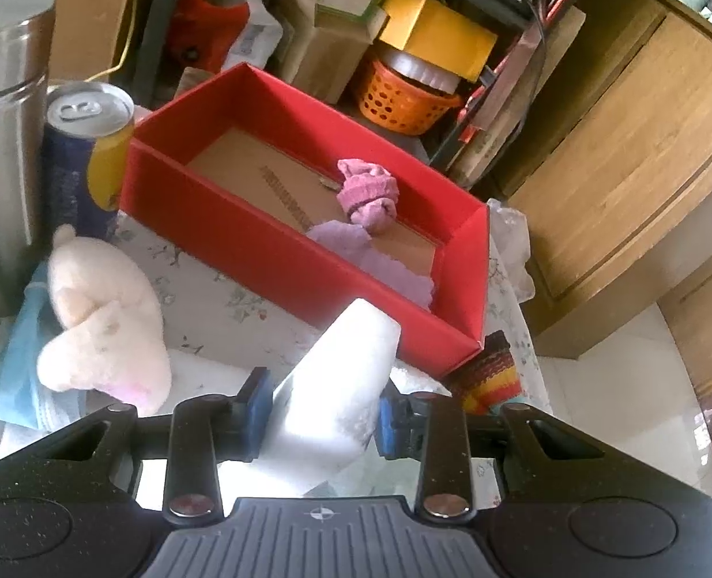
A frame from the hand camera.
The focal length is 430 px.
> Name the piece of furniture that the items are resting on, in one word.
Table
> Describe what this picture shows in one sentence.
A black gripper holds a white object over a cluttered table with a floral cover, where a red open box holding pink and purple cloths sits near a plush toy and a drink can.
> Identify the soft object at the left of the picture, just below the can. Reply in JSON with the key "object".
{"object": "plush toy"}
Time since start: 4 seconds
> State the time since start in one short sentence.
The time since start is 4 seconds.
> What's the distance from my viewpoint to the surface at (461, 423), in cm?
8.6
> Looking at this photo, what's the depth of the surface at (66, 90), in cm?
17.4
> how far away is the red box at (265, 248) from the camera in this shot
Answer in cm.
26.9
